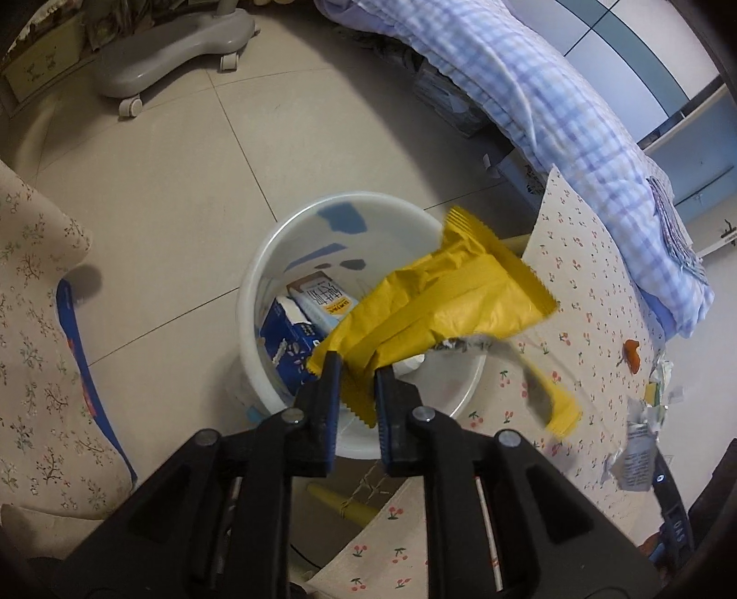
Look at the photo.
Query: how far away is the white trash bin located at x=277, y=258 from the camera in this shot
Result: 17.9cm
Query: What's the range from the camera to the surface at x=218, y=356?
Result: 41.0cm
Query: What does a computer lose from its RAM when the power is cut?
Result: All the data stored there
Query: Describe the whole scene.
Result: A black gripper holds a crumpled yellow wrapper over a white bin on a tiled floor. Blue and white checked bedding is at the upper right, next to a cream cloth with a red cherry pattern. A grey base on casters stands at the upper left.
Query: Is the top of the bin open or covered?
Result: Open
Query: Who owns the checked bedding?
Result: The photo can't tell me that.
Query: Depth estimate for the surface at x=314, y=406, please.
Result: 8.1cm
